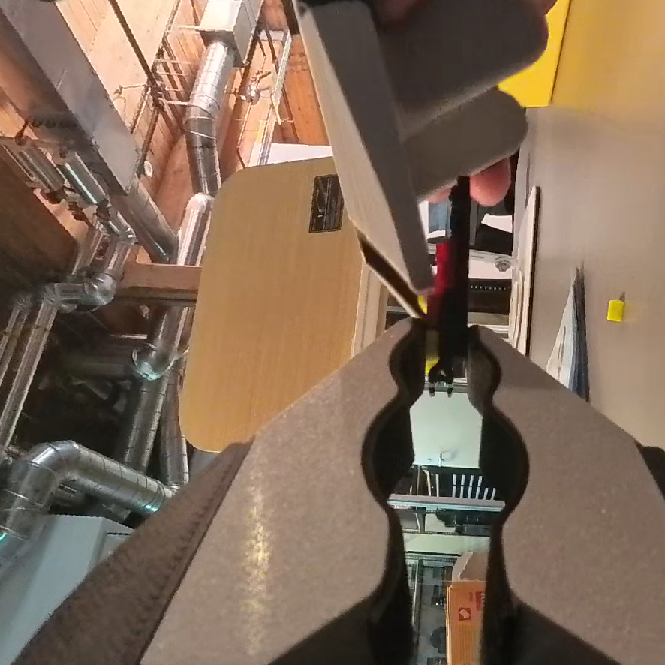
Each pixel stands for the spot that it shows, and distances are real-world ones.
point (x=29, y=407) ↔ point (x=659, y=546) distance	414cm
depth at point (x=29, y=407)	383cm
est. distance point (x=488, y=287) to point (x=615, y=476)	287cm
